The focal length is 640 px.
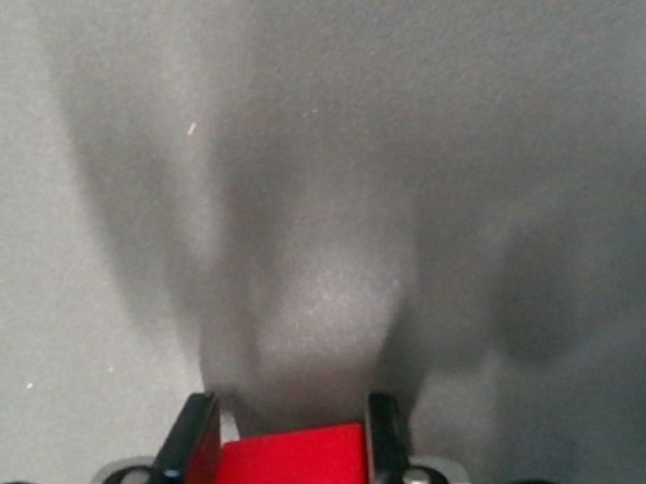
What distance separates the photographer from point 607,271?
0.142 metres

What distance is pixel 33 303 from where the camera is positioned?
15.2 cm

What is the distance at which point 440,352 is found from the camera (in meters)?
0.152

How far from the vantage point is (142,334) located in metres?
0.154

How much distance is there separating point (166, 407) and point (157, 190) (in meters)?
0.057

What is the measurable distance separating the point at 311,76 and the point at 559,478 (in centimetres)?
11.7

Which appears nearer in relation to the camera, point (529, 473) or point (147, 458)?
point (147, 458)

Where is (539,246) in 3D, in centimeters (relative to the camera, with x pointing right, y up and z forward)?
(4.8, -0.1, 14.1)

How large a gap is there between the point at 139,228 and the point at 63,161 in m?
0.022

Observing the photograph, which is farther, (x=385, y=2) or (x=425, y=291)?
(x=425, y=291)

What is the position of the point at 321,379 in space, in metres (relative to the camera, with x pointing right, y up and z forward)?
(0.000, -0.033, 0.156)

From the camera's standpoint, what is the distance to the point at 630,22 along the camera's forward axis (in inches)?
4.82

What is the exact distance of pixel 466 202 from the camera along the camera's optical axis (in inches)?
5.42

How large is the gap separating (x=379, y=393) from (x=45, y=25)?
0.112 m

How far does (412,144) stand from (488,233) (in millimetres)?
26

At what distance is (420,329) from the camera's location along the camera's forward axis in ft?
0.491

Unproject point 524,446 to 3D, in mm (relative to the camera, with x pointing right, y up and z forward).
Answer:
(50, -51, 160)

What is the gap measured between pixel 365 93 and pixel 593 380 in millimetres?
87

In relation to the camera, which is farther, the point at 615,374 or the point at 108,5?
the point at 615,374

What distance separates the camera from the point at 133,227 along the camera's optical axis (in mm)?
143

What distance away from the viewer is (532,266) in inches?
5.61
